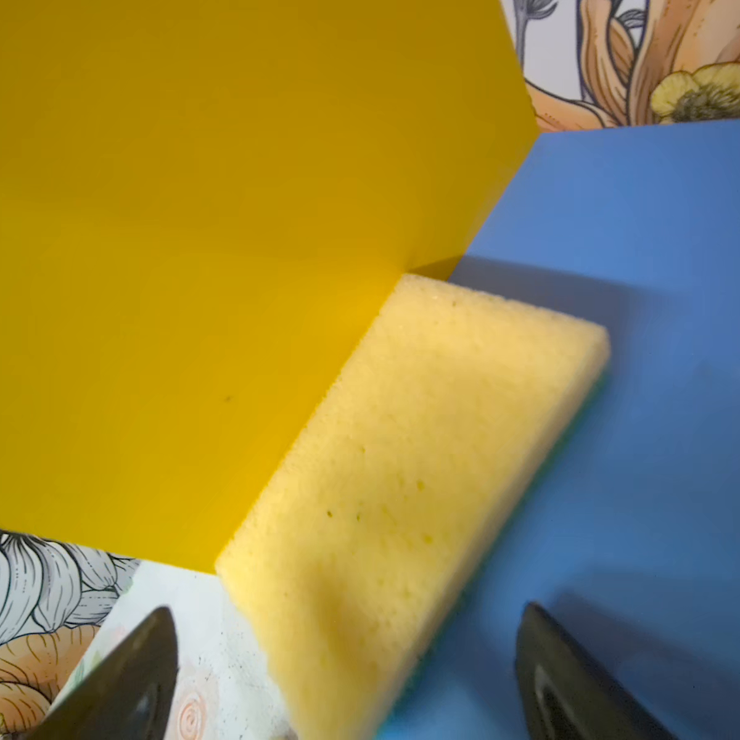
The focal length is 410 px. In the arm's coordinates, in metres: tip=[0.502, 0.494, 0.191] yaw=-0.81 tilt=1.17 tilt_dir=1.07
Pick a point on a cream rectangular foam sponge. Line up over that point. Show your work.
Cream rectangular foam sponge: pixel (354, 550)
Going straight down, the gripper lands at: (365, 633)
Gap right in the picture ≈ -0.002 m
Gap up in the picture ≈ 0.018 m
Picture right, in the arm's axes = (cos(yaw), sin(yaw)) = (cos(-0.81), sin(-0.81)) = (0.689, -0.724)
Picture up, in the arm's axes = (-sin(yaw), cos(yaw)) = (0.724, 0.689)
Move = gap right * picture right + gap up * picture up = -0.002 * (0.689, -0.724) + 0.018 * (0.724, 0.689) = (0.012, 0.014) m
Target = tip + move = (0.502, 0.494) + (0.012, 0.014) = (0.514, 0.508) m
Distance to move = sqrt(0.012^2 + 0.014^2) = 0.018 m
Lined up already (within 0.02 m)? 0.018 < 0.02, so yes
